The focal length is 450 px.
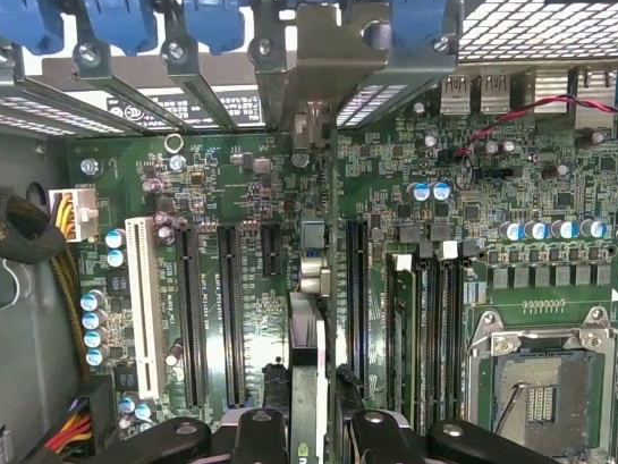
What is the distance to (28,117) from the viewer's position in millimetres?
144

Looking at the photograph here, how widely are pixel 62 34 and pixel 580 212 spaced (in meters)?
0.231

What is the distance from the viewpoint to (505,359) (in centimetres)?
22.8

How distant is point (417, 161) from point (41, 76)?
0.530 feet

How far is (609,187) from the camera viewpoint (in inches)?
8.86

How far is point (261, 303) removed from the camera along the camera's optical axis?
0.718ft

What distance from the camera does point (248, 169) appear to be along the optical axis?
0.212 m

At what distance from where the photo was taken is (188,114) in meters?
0.165

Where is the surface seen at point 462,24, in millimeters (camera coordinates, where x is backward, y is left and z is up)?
(-104, -35, 48)

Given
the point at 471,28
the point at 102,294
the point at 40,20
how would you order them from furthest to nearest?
the point at 102,294, the point at 471,28, the point at 40,20

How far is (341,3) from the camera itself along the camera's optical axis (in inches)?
3.94

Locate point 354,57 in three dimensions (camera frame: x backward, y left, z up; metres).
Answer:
(-0.104, -0.010, 0.040)

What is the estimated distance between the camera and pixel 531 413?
0.763ft

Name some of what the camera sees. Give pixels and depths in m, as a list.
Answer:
- gpu (310, 415): 0.136 m
- motherboard (470, 193): 0.220 m

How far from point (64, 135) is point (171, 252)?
0.070m

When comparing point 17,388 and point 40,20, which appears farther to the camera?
point 17,388

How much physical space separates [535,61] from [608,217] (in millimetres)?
96
